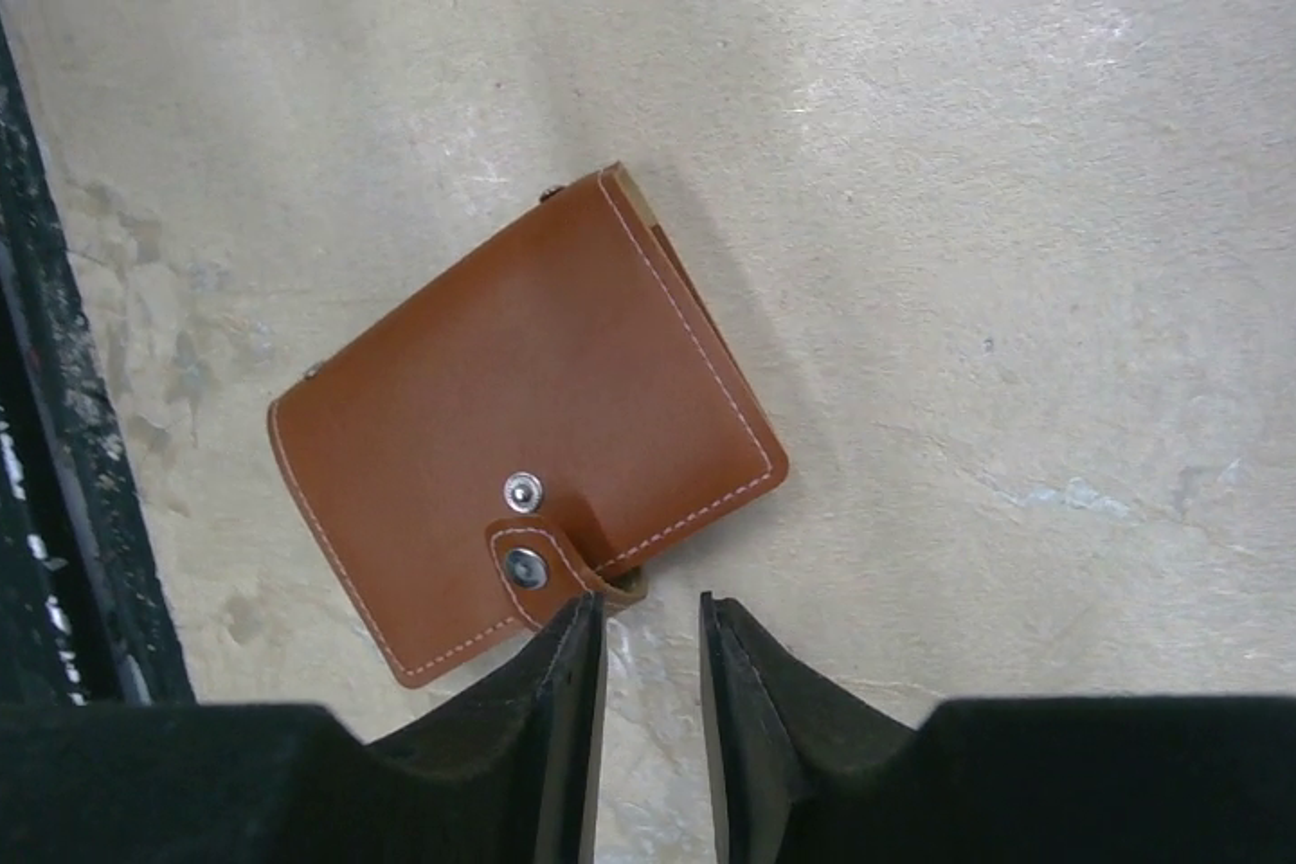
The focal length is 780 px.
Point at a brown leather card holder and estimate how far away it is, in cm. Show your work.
Pixel: (530, 431)
Endpoints: (430, 284), (619, 605)
Span in the image = sqrt((619 - 430)^2 + (605 - 284)^2) = 373 px
Actual span ≈ 8.1 cm
Distance from the camera = focal length * actual span / span in the image = 780 * 8.1 / 373 = 16.9 cm
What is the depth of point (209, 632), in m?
0.217
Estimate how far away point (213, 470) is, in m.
0.211
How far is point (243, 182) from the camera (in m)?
0.199
